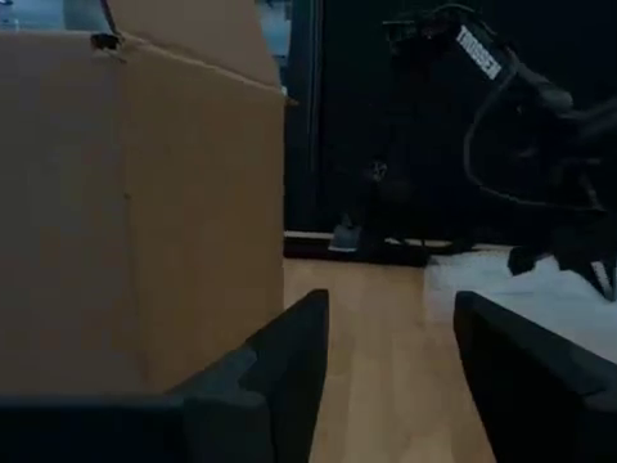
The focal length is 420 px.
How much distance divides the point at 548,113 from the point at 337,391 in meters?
0.37

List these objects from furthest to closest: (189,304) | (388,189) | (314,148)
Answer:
(314,148)
(388,189)
(189,304)

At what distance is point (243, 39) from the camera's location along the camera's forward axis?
0.828 feet

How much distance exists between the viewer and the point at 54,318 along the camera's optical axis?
5.60 inches

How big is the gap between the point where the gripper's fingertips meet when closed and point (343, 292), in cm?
51.3

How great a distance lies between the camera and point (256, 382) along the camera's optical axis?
0.06 m

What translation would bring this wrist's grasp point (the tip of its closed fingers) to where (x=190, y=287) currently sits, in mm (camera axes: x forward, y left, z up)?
(66, 69, -3)

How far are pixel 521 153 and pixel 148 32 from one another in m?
0.43

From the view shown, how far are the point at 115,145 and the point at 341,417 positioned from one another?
31.5 centimetres

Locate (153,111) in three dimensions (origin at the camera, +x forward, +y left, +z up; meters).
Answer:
(0.142, 0.050, 0.039)

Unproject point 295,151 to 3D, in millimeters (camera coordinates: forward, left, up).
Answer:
(1068, 31, 203)

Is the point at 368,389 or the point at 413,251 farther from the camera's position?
the point at 413,251

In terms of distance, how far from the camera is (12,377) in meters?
0.15

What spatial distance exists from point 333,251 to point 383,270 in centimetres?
10.1

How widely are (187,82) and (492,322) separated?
0.462ft

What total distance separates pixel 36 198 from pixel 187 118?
0.06 m

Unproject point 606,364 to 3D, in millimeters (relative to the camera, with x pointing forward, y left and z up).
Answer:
(62, -48, -21)

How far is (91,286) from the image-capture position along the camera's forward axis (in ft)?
0.45

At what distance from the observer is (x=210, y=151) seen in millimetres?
188

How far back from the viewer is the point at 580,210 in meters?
0.45

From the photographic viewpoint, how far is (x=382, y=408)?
375mm

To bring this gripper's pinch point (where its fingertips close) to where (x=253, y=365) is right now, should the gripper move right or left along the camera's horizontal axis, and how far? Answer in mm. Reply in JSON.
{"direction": "left", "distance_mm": 30}

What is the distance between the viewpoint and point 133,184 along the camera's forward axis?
0.436ft

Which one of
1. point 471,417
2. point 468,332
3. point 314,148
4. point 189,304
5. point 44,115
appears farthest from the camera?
point 314,148

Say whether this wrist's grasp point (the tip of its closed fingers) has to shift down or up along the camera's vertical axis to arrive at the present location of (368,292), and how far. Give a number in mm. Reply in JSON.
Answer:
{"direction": "down", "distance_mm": 72}

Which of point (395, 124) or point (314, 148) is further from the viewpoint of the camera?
point (314, 148)
